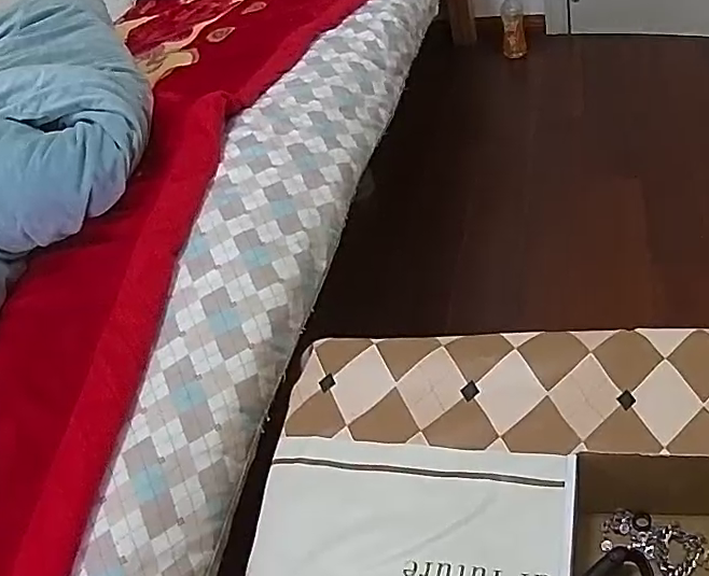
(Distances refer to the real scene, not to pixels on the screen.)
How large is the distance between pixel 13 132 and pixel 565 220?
1.048 meters

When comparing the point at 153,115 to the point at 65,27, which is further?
the point at 65,27

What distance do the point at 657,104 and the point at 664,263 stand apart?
671 millimetres

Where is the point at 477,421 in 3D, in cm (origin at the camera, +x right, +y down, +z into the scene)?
(9.1, 9.9, 47.9)

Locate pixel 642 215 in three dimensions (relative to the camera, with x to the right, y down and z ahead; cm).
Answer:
(58.7, -16.6, 128.1)

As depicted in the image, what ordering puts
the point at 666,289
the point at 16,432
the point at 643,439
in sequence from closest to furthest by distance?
the point at 643,439, the point at 16,432, the point at 666,289

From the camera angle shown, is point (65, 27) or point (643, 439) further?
point (65, 27)

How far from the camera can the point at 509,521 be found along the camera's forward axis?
16.24 inches

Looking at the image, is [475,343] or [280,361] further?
[280,361]

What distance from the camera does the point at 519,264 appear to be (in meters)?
1.257

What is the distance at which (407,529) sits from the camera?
43.1 cm

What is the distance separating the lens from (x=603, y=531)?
0.385 meters

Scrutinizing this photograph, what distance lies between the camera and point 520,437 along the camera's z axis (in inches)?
18.10

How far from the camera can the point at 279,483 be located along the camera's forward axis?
488 mm

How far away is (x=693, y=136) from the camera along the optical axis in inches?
57.92

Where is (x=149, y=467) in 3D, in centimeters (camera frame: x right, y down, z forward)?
(-17.2, 13.7, 50.9)

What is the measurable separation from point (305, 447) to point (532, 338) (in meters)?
0.203

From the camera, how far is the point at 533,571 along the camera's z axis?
15.04 inches

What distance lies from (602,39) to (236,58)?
1403 millimetres

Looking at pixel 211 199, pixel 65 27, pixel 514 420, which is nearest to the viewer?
pixel 514 420

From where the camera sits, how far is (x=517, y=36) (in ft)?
6.427

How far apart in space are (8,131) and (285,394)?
47.1 centimetres

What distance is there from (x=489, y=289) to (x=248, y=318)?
0.689 m
